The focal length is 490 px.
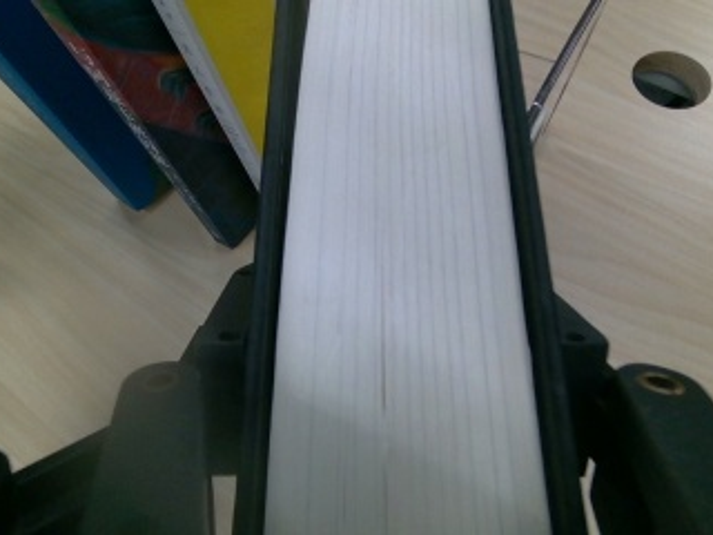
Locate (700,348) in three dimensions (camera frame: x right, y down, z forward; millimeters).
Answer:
(187, 44, 270)

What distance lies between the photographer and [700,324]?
27.5 cm

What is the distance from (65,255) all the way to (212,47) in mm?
192

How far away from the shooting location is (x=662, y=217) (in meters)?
0.30

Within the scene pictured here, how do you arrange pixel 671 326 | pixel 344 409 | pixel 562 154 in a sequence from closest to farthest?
1. pixel 344 409
2. pixel 671 326
3. pixel 562 154

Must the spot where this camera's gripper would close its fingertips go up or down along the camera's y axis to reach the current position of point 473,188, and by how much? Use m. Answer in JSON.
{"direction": "up", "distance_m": 0.022}

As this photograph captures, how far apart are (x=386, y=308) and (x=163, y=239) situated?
0.867ft

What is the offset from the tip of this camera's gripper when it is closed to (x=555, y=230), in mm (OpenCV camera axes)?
(117, -31, 186)

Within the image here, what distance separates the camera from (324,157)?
83 mm

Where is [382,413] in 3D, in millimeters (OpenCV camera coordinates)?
(3, 20, 67)

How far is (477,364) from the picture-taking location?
0.229 ft

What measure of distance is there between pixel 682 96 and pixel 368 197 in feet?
1.21

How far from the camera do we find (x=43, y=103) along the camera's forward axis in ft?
0.71

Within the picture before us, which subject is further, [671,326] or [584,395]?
[671,326]

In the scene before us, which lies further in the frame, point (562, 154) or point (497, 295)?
point (562, 154)

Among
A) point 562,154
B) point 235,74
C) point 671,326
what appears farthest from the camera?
point 562,154

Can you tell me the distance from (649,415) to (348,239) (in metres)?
0.05

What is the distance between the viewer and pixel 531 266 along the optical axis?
3.00 inches

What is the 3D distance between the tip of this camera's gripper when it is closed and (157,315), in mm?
213

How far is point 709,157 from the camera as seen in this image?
316mm

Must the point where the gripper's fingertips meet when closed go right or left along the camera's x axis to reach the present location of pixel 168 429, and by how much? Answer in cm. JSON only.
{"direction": "left", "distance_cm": 2.8}

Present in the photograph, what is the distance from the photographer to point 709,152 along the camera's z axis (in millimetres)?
317

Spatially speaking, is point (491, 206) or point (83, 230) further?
point (83, 230)

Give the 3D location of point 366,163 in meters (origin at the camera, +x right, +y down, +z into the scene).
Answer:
(0.002, -0.018, 0.083)

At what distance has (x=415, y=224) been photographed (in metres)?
0.08

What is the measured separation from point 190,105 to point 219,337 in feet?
0.54

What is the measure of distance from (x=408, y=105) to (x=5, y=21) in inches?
7.52
